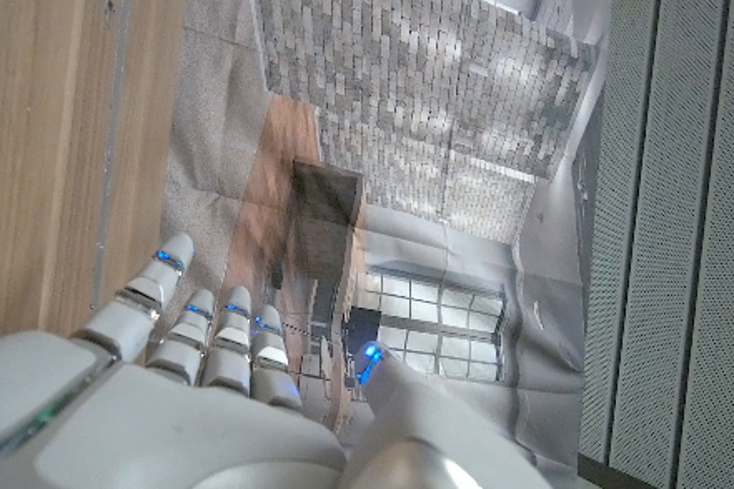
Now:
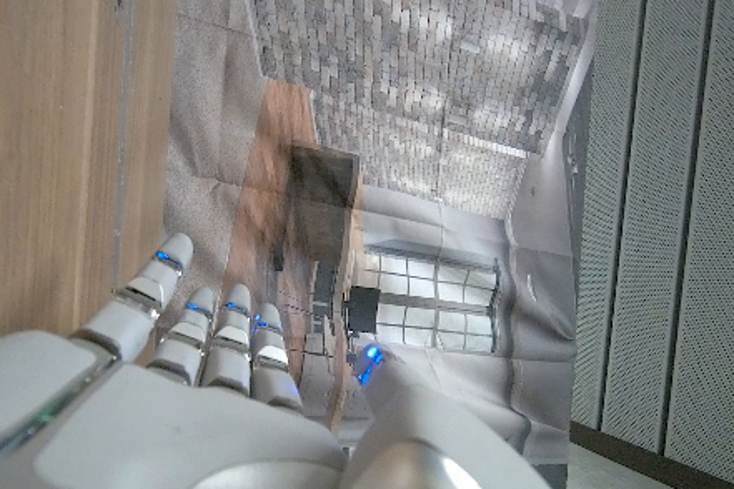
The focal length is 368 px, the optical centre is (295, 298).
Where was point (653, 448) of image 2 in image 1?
[663, 486]
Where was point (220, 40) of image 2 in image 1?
[226, 54]
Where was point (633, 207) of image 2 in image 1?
[642, 235]
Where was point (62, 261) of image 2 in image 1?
[24, 277]
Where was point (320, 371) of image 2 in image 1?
[316, 396]
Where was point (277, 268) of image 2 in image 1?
[275, 286]
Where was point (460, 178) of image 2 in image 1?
[466, 201]
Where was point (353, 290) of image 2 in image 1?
[354, 311]
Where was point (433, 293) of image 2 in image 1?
[436, 317]
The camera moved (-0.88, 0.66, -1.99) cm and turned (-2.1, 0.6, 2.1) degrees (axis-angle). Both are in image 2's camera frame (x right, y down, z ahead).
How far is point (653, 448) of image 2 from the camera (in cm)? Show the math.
Match in image 1: (663, 486)
Lens distortion: small, but non-square pixels can throw off triangulation
Depth by eye ≈ 121.5 cm
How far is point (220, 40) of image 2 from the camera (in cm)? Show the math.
Match in image 1: (226, 54)
Lens distortion: small, but non-square pixels can throw off triangulation
Depth by eye ≈ 57.4 cm
